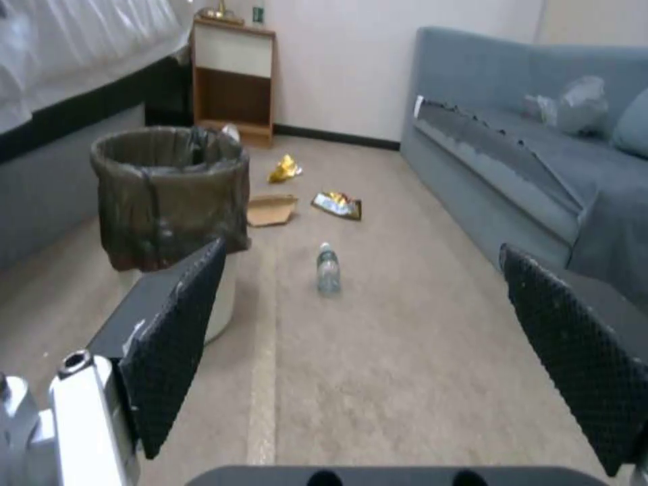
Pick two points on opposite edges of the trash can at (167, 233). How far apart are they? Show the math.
True size ≈ 21.9 cm
Edge pixels: (101, 234), (246, 232)
Size in pixels = √((246 - 101)² + (234 - 232)²) = 145 px
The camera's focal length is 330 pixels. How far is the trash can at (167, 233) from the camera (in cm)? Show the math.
Distance from the camera = focal length · true size / size in pixels = 330 · 21.9 / 145 = 49.8 cm
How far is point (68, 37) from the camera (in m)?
0.68
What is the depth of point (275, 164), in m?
1.48
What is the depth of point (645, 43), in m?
1.26
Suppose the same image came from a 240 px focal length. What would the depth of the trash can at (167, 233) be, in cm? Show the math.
Distance from the camera = focal length · true size / size in pixels = 240 · 21.9 / 145 = 36.2 cm
